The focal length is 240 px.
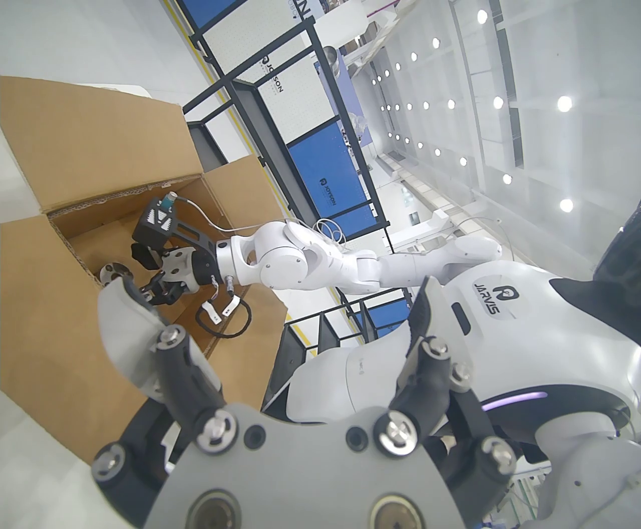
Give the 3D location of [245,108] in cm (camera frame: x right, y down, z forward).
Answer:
(-22.9, -60.8, 88.9)

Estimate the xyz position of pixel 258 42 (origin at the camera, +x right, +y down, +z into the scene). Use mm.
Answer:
(-491, -2349, 2359)

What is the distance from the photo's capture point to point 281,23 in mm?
2267

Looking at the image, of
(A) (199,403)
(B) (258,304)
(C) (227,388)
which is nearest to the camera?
(A) (199,403)

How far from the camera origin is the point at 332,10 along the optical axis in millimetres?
3579

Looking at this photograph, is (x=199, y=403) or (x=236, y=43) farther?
(x=236, y=43)

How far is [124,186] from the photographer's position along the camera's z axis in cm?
28.0

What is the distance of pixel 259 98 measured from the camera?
1.095 meters

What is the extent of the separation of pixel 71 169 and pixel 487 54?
5854mm

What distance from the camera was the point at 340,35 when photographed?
381.4 centimetres

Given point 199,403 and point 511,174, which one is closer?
point 199,403

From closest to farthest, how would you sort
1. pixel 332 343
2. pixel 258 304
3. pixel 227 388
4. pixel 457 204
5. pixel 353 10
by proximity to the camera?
pixel 227 388
pixel 258 304
pixel 332 343
pixel 353 10
pixel 457 204

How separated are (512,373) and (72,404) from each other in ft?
1.543

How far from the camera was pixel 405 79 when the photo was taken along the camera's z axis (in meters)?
5.530

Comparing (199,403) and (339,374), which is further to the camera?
(339,374)

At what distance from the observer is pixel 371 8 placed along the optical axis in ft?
12.651

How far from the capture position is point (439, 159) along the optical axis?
599.0 cm

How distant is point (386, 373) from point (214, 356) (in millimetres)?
334

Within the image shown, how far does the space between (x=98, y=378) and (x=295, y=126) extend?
313.7 centimetres

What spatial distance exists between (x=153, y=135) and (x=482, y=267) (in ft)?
1.940

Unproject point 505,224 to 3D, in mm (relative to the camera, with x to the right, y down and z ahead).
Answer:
(4120, -916, 4788)

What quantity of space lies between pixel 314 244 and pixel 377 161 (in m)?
7.000

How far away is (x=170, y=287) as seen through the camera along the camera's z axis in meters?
0.344
